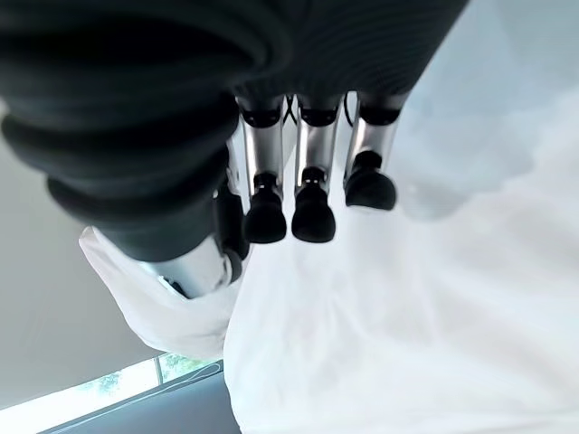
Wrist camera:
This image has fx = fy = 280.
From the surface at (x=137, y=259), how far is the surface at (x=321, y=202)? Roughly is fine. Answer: Roughly 7 cm.
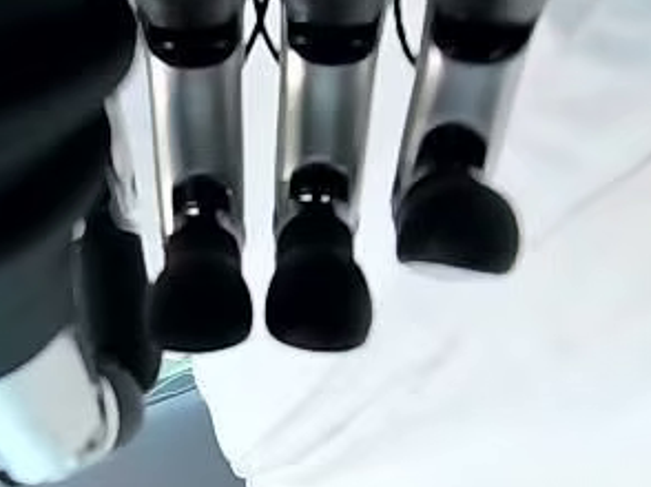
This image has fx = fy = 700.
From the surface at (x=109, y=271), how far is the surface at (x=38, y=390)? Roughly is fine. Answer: Roughly 5 cm.
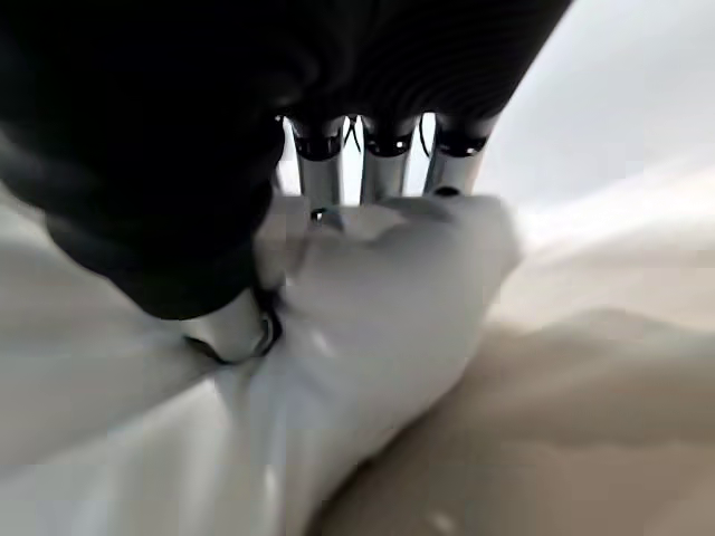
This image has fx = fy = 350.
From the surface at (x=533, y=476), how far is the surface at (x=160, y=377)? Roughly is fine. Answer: Roughly 13 cm.
